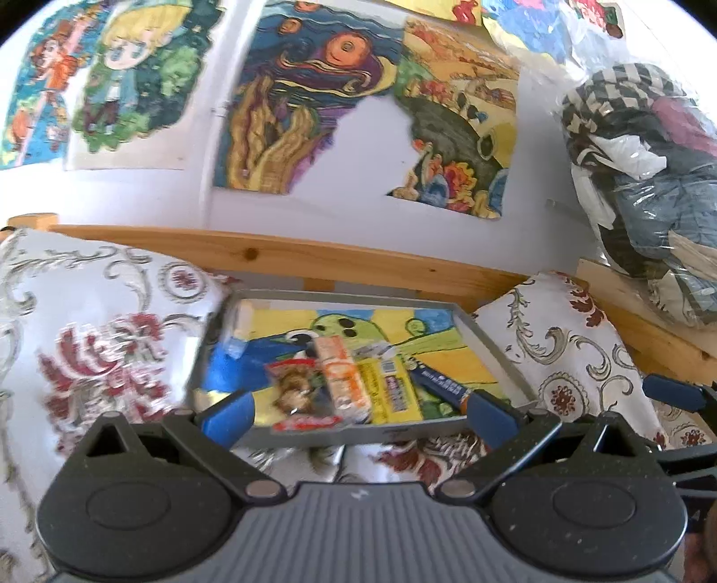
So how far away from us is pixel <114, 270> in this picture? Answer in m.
Close to 0.293 m.

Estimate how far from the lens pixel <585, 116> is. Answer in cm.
It's roughly 35.9 cm from the lens.

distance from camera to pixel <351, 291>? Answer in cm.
Its depth is about 51.3 cm.

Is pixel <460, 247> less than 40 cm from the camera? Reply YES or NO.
NO

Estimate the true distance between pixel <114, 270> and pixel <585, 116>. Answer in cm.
About 67.6 cm, straight-line.

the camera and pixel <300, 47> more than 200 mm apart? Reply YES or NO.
YES

